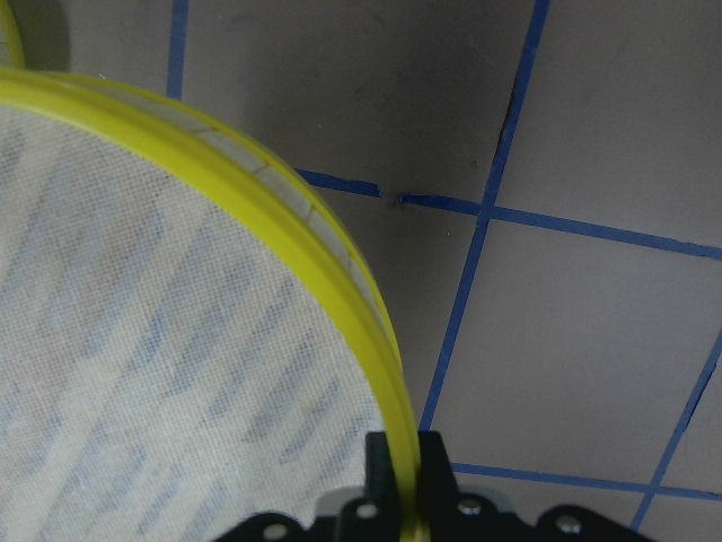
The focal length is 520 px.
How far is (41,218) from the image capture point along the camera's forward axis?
14.5 centimetres

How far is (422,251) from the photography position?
40.8 cm

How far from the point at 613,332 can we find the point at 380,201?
0.231 metres

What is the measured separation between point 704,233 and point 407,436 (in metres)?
0.397

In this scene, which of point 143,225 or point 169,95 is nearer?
point 143,225

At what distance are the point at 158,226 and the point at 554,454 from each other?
0.449 m

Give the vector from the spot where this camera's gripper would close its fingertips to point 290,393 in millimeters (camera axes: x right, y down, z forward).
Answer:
(-35, -21, 1)

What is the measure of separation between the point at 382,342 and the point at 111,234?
84 mm

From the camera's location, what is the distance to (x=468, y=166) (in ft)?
1.271

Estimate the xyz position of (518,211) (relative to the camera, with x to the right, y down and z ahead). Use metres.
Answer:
(0.116, -0.043, 0.402)

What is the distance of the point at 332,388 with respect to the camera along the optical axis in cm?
15.8

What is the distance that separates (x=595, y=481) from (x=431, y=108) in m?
0.382

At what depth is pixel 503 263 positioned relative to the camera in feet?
1.364

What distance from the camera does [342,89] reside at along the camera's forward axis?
14.33 inches

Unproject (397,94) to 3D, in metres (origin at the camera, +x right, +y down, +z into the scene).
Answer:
(0.021, -0.122, 0.367)

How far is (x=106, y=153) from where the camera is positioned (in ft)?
0.457

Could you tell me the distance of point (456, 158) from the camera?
38.5 cm

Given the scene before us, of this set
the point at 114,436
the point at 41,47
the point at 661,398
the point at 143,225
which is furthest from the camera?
the point at 661,398

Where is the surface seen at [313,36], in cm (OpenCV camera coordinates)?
(-3.7, -15.6, 35.1)

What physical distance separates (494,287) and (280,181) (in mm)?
323

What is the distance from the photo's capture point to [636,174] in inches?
15.65

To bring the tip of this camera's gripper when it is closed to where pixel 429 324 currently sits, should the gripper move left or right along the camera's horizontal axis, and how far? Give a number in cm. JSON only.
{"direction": "right", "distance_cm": 4.0}

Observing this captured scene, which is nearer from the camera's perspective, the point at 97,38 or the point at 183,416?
the point at 183,416

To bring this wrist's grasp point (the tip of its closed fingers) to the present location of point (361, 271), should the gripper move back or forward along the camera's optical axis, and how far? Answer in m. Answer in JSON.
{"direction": "back", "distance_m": 0.023}

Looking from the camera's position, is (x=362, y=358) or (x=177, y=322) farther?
(x=177, y=322)

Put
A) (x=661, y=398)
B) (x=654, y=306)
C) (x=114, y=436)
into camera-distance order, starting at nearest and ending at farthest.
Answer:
(x=114, y=436) < (x=654, y=306) < (x=661, y=398)

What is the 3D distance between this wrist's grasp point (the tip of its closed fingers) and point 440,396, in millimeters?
304
